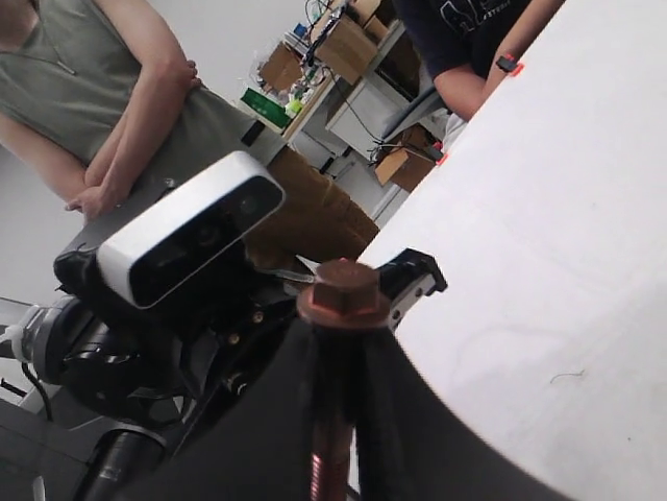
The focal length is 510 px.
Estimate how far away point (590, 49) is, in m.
0.455
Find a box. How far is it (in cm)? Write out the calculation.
Position in the image: (403, 166)
Opposite edges: (389, 181), (427, 138)
Size in pixels = √((427 − 389)² + (181 − 138)²) = 57 px
Real size ≈ 20.4 cm
Distance = focal length × real size / size in pixels = 510 × 20.4 / 57 = 182.5 cm
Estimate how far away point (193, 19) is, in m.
2.952
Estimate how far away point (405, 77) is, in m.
2.070
